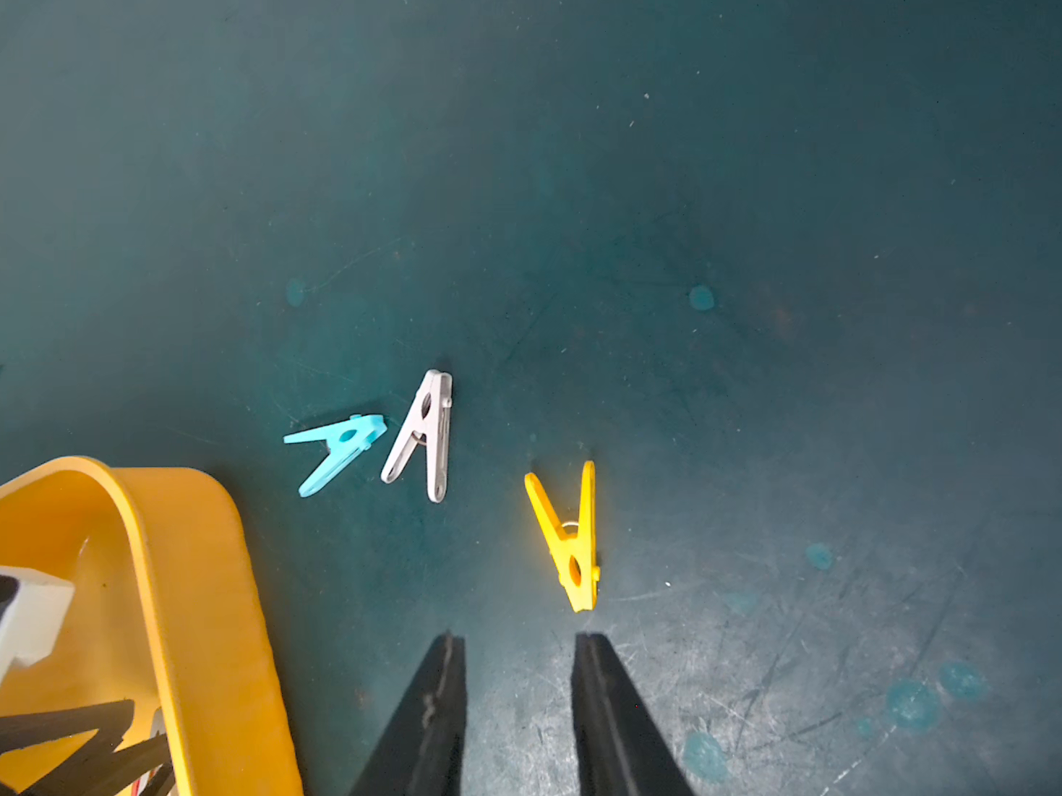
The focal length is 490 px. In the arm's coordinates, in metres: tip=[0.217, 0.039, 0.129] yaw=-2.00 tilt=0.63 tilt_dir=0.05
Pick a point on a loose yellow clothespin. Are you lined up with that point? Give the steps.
Loose yellow clothespin: at (570, 544)
Going straight down, the gripper lands at: (597, 551)
Error right in the image ≈ -0.012 m
Error up in the image ≈ 0.001 m
Image right, in the arm's axes = (cos(yaw), sin(yaw)) = (cos(-2.00), sin(-2.00)) = (-0.416, -0.909)
Image up, in the arm's axes = (-sin(yaw), cos(yaw)) = (0.909, -0.416)
Move = error right × image right + error up × image up = -0.012 × (-0.416, -0.909) + 0.001 × (0.909, -0.416) = (0.006, 0.010) m
Target = tip + move = (0.217, 0.039) + (0.006, 0.010) = (0.223, 0.049) m
Distance to move = √(0.006² + 0.010²) = 0.012 m
Lined up (within 0.02 m)? 0.012 < 0.02, so yes
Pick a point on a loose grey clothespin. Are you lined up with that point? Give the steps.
Loose grey clothespin: at (423, 437)
Going straight down, the gripper lands at: (597, 551)
Error right in the image ≈ -0.084 m
Error up in the image ≈ 0.045 m
Image right, in the arm's axes = (cos(yaw), sin(yaw)) = (cos(-2.00), sin(-2.00)) = (-0.416, -0.909)
Image up, in the arm's axes = (-sin(yaw), cos(yaw)) = (0.909, -0.416)
Move = error right × image right + error up × image up = -0.084 × (-0.416, -0.909) + 0.045 × (0.909, -0.416) = (0.076, 0.058) m
Target = tip + move = (0.217, 0.039) + (0.076, 0.058) = (0.293, 0.097) m
Distance to move = √(0.076² + 0.058²) = 0.096 m
Lined up (within 0.02 m)? 0.096 ≥ 0.02, so no
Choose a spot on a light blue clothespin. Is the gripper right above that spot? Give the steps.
Light blue clothespin: at (336, 450)
Going straight down, the gripper lands at: (597, 551)
Error right in the image ≈ -0.133 m
Error up in the image ≈ 0.038 m
Image right, in the arm's axes = (cos(yaw), sin(yaw)) = (cos(-2.00), sin(-2.00)) = (-0.416, -0.909)
Image up, in the arm's axes = (-sin(yaw), cos(yaw)) = (0.909, -0.416)
Move = error right × image right + error up × image up = -0.133 × (-0.416, -0.909) + 0.038 × (0.909, -0.416) = (0.090, 0.105) m
Target = tip + move = (0.217, 0.039) + (0.090, 0.105) = (0.307, 0.144) m
Distance to move = √(0.090² + 0.105²) = 0.138 m
Lined up (within 0.02 m)? 0.138 ≥ 0.02, so no
